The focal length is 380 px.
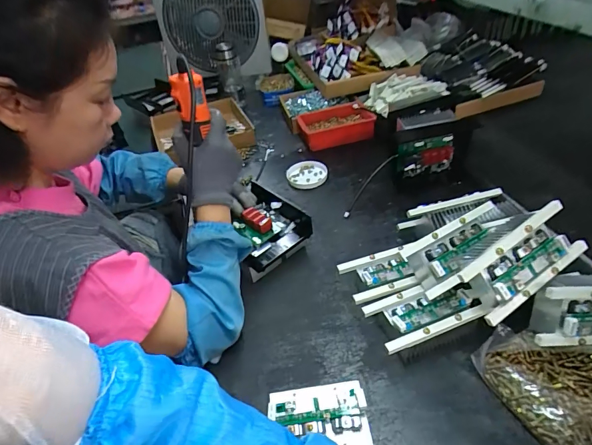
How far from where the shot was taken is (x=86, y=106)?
45.5 centimetres

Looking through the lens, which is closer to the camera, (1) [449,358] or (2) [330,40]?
(1) [449,358]

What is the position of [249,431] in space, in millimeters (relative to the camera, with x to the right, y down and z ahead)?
(-35, 156, 284)

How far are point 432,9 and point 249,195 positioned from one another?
153.3cm

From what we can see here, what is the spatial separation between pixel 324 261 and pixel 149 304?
0.36 meters

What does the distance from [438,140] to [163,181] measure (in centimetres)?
61.9

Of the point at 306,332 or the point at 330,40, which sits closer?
the point at 306,332

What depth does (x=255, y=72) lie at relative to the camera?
5.828ft

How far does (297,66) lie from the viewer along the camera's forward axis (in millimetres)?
1671

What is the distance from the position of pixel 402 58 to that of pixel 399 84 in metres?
0.10

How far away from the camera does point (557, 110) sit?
109.2 centimetres

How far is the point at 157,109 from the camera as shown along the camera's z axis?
132.4 centimetres

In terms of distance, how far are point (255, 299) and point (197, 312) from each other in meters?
0.17

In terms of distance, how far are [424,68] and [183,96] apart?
1.27m

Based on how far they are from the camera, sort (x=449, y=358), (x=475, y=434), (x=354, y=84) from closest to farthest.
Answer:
(x=475, y=434), (x=449, y=358), (x=354, y=84)

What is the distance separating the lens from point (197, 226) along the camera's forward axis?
58.2cm

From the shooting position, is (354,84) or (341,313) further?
(354,84)

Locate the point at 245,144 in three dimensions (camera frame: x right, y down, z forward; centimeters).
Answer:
(-16.3, -24.8, 121.5)

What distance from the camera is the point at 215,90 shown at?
5.016ft

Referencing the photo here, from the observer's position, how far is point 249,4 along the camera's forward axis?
1622 mm

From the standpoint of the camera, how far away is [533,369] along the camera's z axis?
1.699 feet

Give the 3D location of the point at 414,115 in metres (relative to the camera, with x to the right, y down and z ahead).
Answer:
(0.284, -0.255, 0.905)

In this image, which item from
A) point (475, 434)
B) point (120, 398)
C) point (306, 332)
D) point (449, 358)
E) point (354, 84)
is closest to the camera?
point (120, 398)
